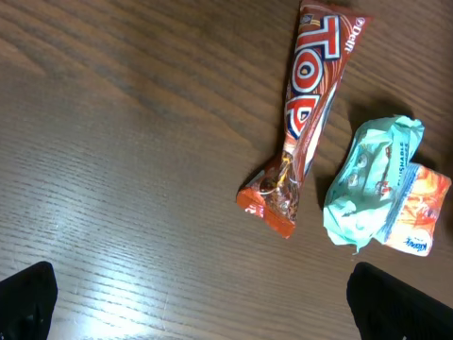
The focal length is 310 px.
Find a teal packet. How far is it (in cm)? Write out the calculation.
Pixel: (363, 192)
Edges: (340, 244), (397, 116)
Span in the image = sqrt((397 - 340)**2 + (244 - 116)**2) = 140 px
Physical span ~ 11.3 cm
Distance = focal length * physical span / span in the image = 310 * 11.3 / 140 = 25.0 cm
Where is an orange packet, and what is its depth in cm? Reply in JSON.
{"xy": [332, 27], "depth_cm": 21.5}
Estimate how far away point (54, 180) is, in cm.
23.0
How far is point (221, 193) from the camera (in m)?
0.256
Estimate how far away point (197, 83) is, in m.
0.235
